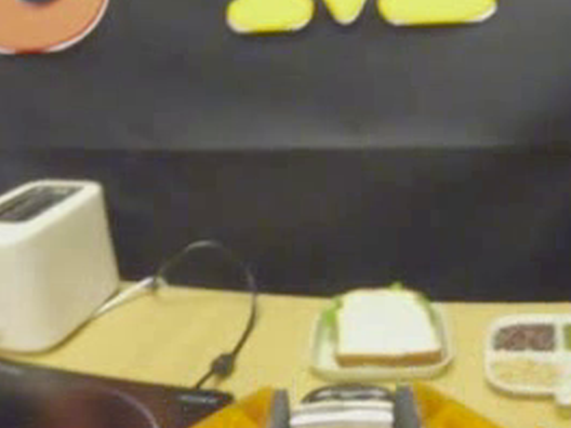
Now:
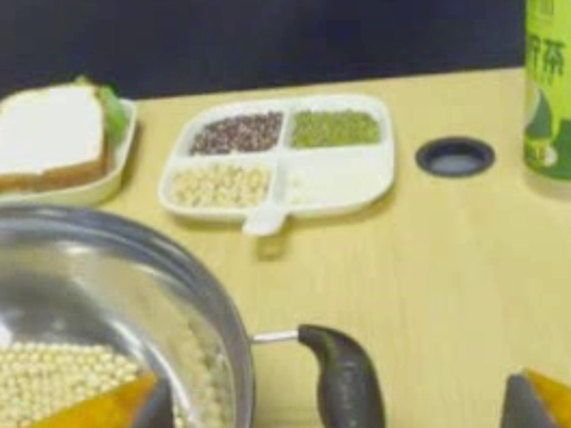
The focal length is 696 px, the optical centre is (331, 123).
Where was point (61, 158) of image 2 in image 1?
[410, 346]
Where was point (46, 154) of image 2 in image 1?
[396, 342]
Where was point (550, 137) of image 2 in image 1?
out of view
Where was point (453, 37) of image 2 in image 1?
out of view
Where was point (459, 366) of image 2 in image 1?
out of view
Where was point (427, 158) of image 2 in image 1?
out of view
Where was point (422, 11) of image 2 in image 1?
out of view
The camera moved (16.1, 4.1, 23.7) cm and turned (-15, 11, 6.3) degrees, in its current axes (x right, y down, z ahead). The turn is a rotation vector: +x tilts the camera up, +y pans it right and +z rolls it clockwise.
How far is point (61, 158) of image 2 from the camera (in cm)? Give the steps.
Same point in image 1: (410, 346)
Lens distortion: too large to triangulate
Estimated depth ≈ 47.5 cm
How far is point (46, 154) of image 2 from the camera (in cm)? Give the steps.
Same point in image 1: (396, 342)
Lens distortion: too large to triangulate
Estimated depth ≈ 48.2 cm
